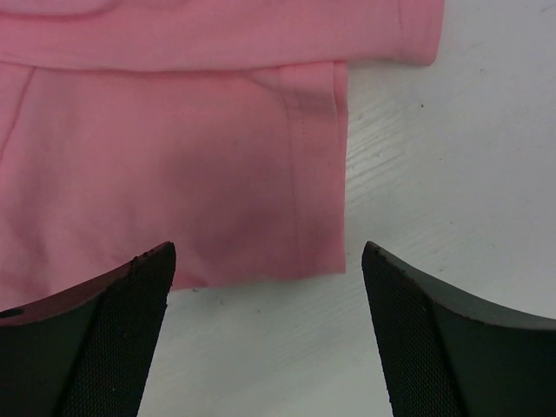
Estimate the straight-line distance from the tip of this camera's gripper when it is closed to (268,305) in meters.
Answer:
0.046

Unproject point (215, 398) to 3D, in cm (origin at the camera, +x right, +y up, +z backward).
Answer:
(-4.0, -11.0, -19.8)

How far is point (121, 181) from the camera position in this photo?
0.157 m

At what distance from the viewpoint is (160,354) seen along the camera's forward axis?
18.5 centimetres

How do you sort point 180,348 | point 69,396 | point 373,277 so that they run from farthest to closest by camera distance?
point 180,348
point 373,277
point 69,396

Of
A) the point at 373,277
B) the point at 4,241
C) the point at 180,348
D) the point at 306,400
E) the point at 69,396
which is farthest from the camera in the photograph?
the point at 306,400

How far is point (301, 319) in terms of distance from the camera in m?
0.190

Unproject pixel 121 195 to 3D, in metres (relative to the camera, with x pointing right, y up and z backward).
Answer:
(-0.077, 0.008, -0.159)

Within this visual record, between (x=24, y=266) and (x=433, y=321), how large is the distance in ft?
0.592

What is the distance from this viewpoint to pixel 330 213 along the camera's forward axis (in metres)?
0.175

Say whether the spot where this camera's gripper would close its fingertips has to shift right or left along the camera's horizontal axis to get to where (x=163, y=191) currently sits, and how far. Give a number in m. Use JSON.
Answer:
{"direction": "left", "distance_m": 0.049}

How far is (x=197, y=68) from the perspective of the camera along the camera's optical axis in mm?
148

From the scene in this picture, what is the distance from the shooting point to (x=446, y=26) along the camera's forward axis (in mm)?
158

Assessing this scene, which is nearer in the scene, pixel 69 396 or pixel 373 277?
pixel 69 396

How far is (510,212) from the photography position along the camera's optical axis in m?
0.190

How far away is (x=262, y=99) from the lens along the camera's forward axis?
0.510 feet

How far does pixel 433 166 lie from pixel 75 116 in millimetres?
173

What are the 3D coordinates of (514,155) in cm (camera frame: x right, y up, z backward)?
(12.4, 3.0, -18.0)

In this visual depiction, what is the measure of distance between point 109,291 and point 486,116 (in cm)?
18.6

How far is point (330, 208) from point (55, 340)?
130 millimetres

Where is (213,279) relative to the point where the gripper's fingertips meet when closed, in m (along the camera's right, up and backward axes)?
(-0.028, -0.011, -0.028)

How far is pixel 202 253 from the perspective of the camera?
0.171 metres

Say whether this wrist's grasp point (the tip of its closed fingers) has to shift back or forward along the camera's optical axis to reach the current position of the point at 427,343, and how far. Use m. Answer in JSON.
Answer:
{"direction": "back", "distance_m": 0.063}

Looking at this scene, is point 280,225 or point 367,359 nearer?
point 280,225

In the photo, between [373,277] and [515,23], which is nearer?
[373,277]

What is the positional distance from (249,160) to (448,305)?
0.108 metres

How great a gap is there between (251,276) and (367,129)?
0.312 feet
